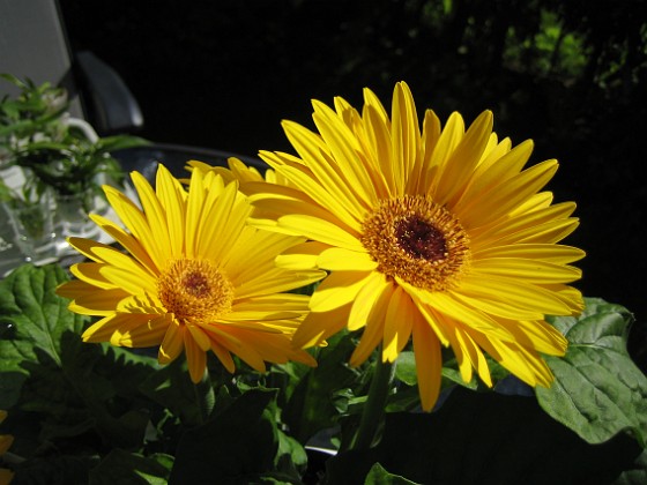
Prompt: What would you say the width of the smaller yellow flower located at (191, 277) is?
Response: It measures about 6.9cm.

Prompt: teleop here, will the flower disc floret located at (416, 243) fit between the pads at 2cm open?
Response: No.

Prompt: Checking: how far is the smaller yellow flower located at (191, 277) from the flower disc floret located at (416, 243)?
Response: I get 6.7cm.

